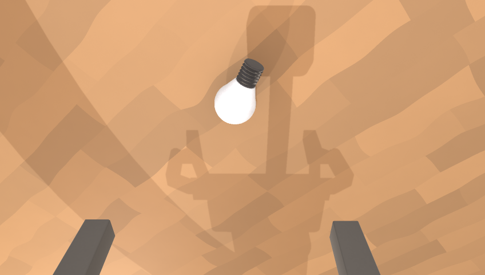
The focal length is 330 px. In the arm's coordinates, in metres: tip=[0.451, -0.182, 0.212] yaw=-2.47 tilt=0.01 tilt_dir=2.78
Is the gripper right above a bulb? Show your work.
Bulb: at (239, 94)
Where the gripper would land: (234, 55)
Offset right in the picture ~ 0.004 m
Offset up in the picture ~ -0.020 m
Picture right, in the arm's axes = (cos(yaw), sin(yaw)) = (cos(-2.47), sin(-2.47)) = (-0.783, -0.622)
Picture up, in the arm's axes = (-sin(yaw), cos(yaw)) = (0.622, -0.783)
Move = offset right * picture right + offset up * picture up = 0.004 * (-0.783, -0.622) + (-0.020) * (0.622, -0.783) = (-0.016, 0.013) m
Target = tip + move = (0.451, -0.182) + (-0.016, 0.013) = (0.435, -0.169) m
Distance to move = sqrt((-0.016)**2 + 0.013**2) = 0.021 m
Lined up (within 0.02 m)? 0.021 >= 0.02, so no
